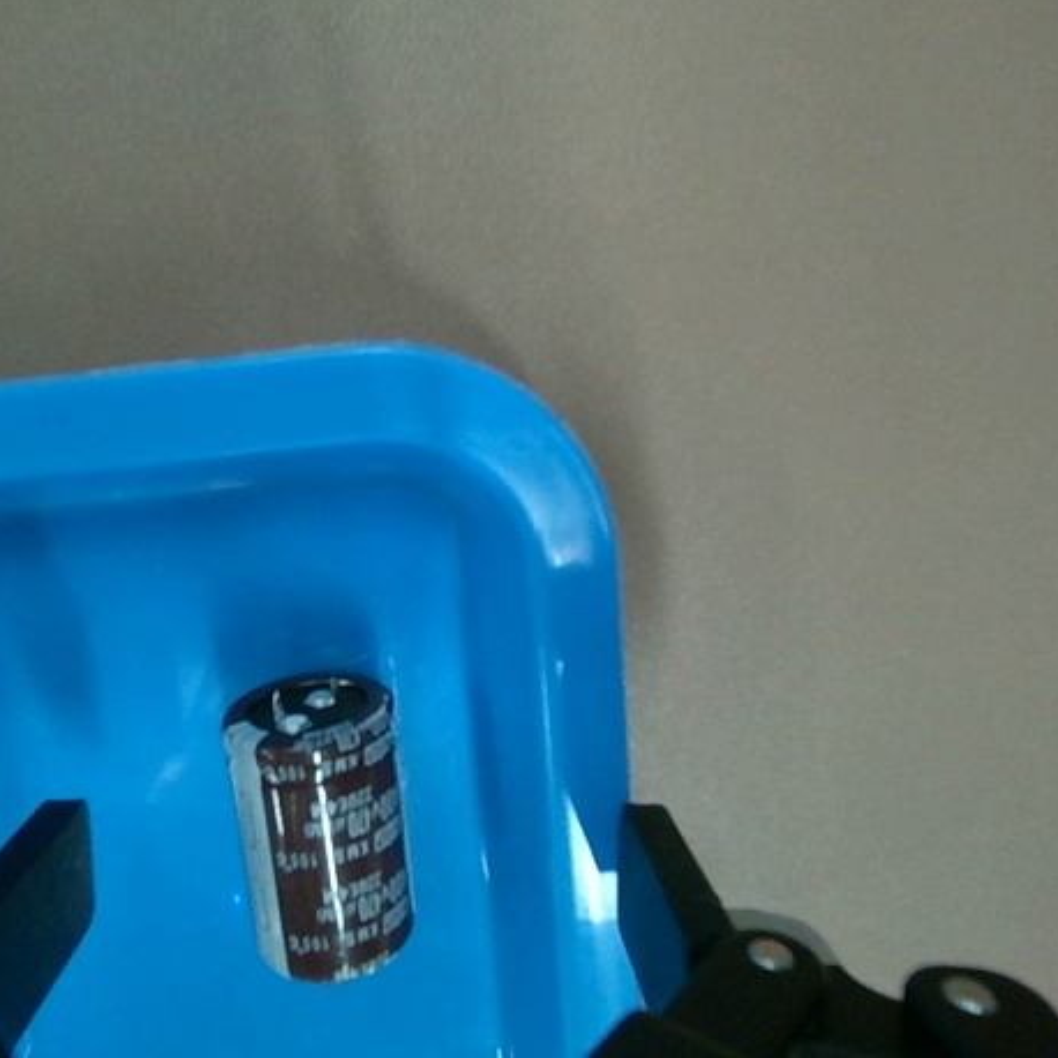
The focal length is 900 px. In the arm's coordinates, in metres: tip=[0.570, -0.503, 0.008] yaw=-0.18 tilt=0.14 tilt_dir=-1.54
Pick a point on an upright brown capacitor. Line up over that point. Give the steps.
Upright brown capacitor: pixel (324, 823)
Where the gripper would land: (355, 852)
Gap right in the picture ≈ -0.004 m
Gap up in the picture ≈ 0.016 m
Picture right, in the arm's axes = (cos(yaw), sin(yaw)) = (cos(-0.18), sin(-0.18)) = (0.984, -0.179)
Picture up, in the arm's axes = (-sin(yaw), cos(yaw)) = (0.179, 0.984)
Move = gap right · picture right + gap up · picture up = -0.004 · (0.984, -0.179) + 0.016 · (0.179, 0.984) = (-0.001, 0.016) m
Goal = tip + move = (0.570, -0.503) + (-0.001, 0.016) = (0.569, -0.487) m
Distance to move = √((-0.001)² + 0.016²) = 0.016 m
Lined up to begin with (within 0.02 m)? 0.016 < 0.02, so yes
